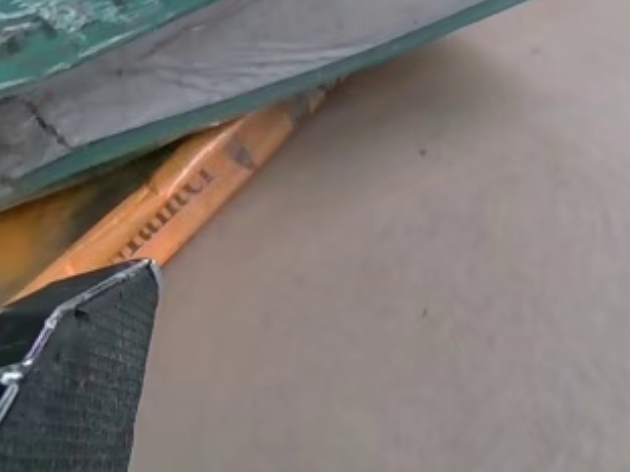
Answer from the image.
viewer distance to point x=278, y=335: 163 mm
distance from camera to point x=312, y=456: 143 mm
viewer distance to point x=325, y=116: 208 mm
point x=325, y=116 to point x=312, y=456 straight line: 96 mm
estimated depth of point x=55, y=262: 153 mm
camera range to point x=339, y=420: 147 mm
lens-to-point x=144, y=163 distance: 171 mm
